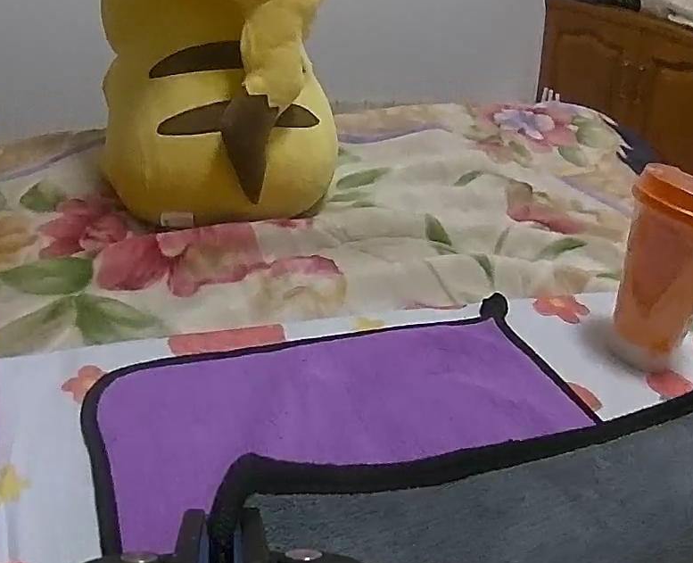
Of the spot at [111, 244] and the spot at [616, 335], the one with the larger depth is the spot at [111, 244].
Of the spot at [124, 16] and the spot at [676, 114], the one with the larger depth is the spot at [676, 114].
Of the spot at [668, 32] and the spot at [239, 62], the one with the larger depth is the spot at [668, 32].
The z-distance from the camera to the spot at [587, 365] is 0.455 m.
